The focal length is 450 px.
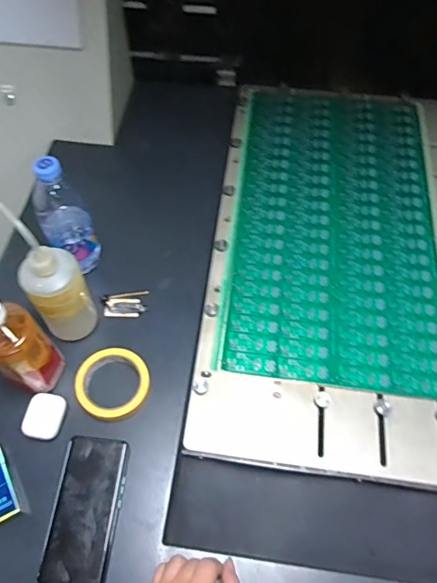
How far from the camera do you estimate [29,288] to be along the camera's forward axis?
1.775ft

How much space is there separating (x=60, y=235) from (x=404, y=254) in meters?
0.534

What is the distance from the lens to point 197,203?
0.797 meters

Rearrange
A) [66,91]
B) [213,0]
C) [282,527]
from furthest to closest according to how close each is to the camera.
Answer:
1. [213,0]
2. [66,91]
3. [282,527]

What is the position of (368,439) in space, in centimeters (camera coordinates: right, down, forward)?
(19.1, 19.1, 58.1)

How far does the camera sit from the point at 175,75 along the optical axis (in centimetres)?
102.3

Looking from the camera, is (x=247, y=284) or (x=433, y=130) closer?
(x=247, y=284)

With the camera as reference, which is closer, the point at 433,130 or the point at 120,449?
the point at 120,449

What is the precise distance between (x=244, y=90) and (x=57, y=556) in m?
0.874

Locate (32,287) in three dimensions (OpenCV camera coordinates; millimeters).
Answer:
(-225, -5, 542)

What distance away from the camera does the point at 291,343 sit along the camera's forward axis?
0.650 meters

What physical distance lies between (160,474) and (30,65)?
0.740m

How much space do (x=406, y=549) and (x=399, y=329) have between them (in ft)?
0.951

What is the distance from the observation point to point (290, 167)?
33.03 inches

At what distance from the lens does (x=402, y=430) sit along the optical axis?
1.932 ft

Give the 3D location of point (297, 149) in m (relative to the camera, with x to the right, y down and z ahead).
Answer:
(0.145, -0.262, 0.864)

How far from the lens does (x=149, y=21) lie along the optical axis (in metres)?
0.975

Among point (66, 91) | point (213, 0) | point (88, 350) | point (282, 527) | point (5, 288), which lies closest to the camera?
point (282, 527)

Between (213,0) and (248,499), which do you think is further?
(213,0)

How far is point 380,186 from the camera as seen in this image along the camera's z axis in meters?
0.820

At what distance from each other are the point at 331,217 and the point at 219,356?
0.319 meters

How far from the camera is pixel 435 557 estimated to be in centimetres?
56.0

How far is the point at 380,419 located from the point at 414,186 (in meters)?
0.436
